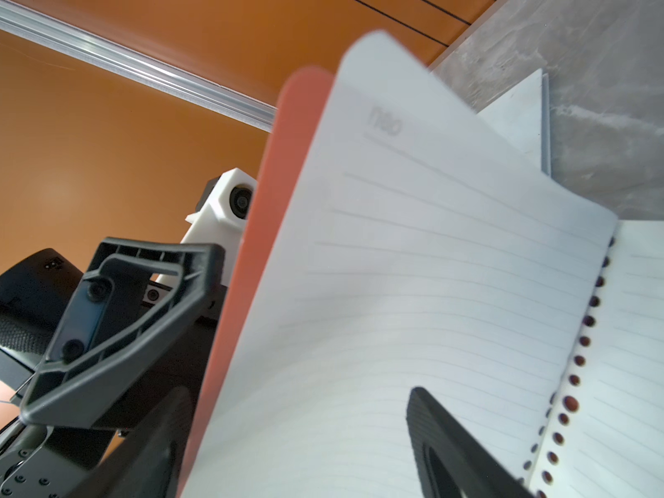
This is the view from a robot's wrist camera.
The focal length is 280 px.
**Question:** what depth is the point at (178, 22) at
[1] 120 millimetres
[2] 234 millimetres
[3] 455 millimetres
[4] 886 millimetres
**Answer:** 3

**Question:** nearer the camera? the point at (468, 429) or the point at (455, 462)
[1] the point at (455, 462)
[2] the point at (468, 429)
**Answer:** 1

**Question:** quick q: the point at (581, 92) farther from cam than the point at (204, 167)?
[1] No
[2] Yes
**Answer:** 1

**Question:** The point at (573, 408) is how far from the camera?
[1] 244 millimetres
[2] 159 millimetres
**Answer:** 2

